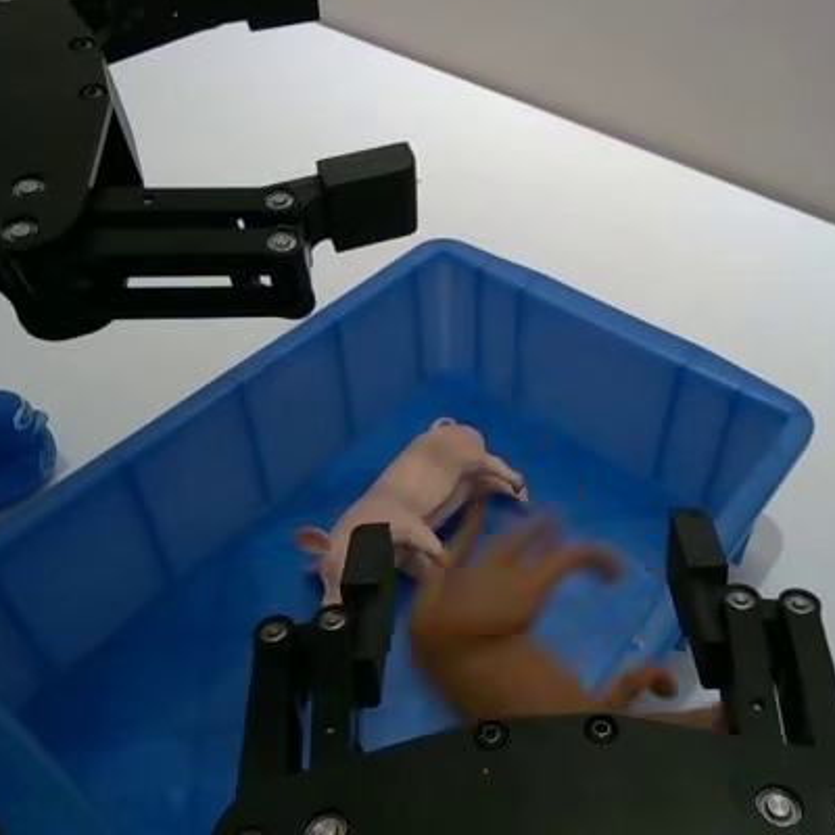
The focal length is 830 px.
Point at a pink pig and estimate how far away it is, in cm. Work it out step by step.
Pixel: (443, 470)
Edge pixels: (378, 478), (439, 562)
Apparent size = √((439 - 378)² + (562 - 478)²) = 104 px
Real size ≈ 4.0 cm
Depth = focal length · real size / apparent size = 830 · 4.0 / 104 = 31.9 cm
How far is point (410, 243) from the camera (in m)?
0.481
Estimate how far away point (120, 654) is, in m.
0.281
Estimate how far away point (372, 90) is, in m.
0.627
